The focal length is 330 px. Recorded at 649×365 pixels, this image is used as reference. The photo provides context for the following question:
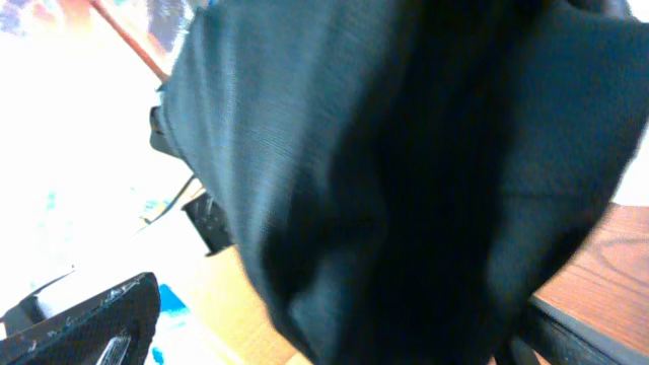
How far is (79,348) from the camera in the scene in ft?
0.215

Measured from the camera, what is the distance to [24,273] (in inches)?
35.37

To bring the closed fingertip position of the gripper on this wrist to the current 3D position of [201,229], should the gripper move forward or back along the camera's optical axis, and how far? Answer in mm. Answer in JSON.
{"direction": "forward", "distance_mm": 234}

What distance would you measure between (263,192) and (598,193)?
6.7cm

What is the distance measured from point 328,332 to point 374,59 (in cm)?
5.9

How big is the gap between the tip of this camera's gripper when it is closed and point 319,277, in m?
0.023

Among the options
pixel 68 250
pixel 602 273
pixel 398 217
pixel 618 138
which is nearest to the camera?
pixel 618 138

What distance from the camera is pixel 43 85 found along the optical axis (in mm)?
927

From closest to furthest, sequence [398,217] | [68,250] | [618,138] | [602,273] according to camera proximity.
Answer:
[618,138]
[398,217]
[602,273]
[68,250]

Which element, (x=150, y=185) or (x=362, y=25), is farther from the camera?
(x=150, y=185)

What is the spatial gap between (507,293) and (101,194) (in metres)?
1.099

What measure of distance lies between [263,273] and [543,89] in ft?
0.237

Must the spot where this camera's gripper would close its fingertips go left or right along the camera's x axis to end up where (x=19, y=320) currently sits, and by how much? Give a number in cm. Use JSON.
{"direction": "left", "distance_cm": 28.9}

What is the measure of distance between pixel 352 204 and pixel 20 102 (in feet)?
3.992

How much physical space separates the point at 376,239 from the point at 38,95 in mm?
1205

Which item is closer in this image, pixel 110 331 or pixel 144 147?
pixel 110 331

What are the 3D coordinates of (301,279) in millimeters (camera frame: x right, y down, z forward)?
(-5, 23, 78)

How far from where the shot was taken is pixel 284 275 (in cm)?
7.8

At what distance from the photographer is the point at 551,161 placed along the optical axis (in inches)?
2.46

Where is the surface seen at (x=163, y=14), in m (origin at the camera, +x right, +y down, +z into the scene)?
(-0.454, -0.479, 0.940)

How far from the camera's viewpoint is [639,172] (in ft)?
1.546

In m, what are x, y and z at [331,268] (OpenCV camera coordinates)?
(0.002, 0.020, 0.075)

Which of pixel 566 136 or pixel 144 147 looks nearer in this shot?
pixel 566 136

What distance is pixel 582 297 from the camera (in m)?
0.445

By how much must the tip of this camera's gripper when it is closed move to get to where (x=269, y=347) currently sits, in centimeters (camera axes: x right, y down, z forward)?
(-15.3, 45.3, 86.4)

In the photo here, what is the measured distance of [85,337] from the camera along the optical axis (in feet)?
0.219

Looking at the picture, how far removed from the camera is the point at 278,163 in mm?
74
